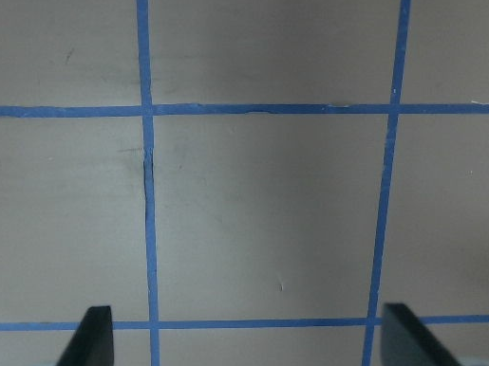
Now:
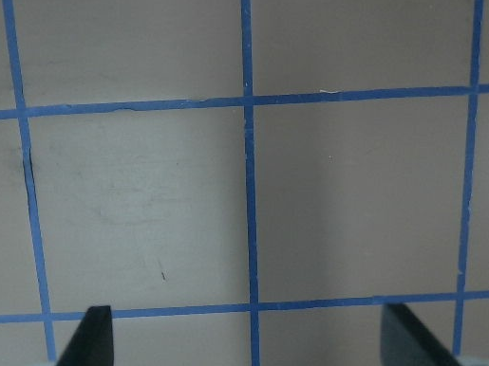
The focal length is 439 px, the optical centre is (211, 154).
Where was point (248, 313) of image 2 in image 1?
[363, 327]
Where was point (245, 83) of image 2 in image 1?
[393, 90]
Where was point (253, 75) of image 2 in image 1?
[403, 81]
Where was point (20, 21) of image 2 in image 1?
[154, 8]
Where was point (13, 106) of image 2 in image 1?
[138, 103]
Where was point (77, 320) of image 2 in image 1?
[185, 329]
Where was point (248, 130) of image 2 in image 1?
[389, 140]
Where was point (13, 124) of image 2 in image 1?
[136, 122]
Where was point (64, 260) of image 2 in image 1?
[177, 267]
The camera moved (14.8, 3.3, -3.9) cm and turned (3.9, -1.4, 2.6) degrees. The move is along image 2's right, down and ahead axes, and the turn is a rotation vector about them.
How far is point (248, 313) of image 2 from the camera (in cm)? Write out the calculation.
Same point in image 1: (363, 327)
Lens distortion: small
Corrected for the turn = (363, 327) rotated by (-3.9, 1.4, -2.6) degrees = (389, 357)
Parallax in x = 389 - 248 = 141 px
Pixels from centre = 389 - 211 = 178 px
Depth = (focal length × move right - pixels from centre × move ahead) / parallax = (439 × 14.8 - 178 × (-3.9)) / 141 = (6497.2 - (-694.2)) / 141 = 7191.4 / 141 = 51.0 cm
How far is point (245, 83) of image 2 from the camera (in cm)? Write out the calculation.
Same point in image 1: (393, 90)
Lens distortion: small
Corrected for the turn = (393, 90) rotated by (-3.9, 1.4, -2.6) degrees = (402, 111)
Parallax in x = 402 - 245 = 157 px
Pixels from centre = 402 - 211 = 191 px
Depth = (focal length × move right - pixels from centre × move ahead) / parallax = (439 × 14.8 - 191 × (-3.9)) / 157 = (6497.2 - (-744.9)) / 157 = 7242.1 / 157 = 46.1 cm
